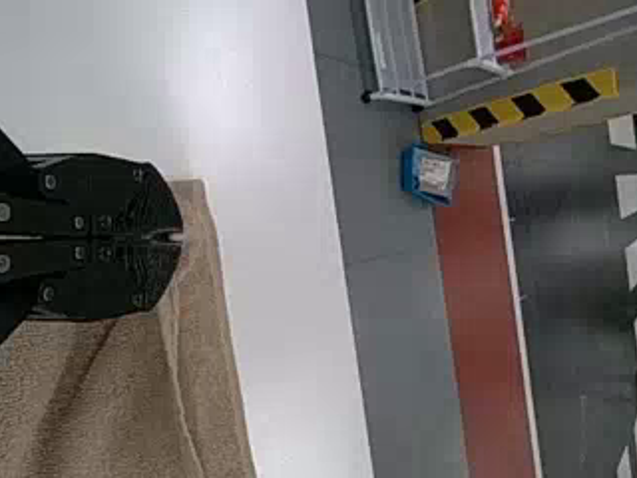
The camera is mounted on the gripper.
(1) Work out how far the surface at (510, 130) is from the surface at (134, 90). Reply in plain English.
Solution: That's roughly 215 centimeters.
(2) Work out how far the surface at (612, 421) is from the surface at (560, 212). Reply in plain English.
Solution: That's roughly 230 centimeters.
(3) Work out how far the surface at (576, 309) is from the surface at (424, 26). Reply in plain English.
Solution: That's roughly 295 centimeters.
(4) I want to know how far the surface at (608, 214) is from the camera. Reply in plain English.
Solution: Maybe 490 centimeters.
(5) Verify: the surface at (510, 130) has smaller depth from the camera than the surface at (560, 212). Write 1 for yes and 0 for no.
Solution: 1
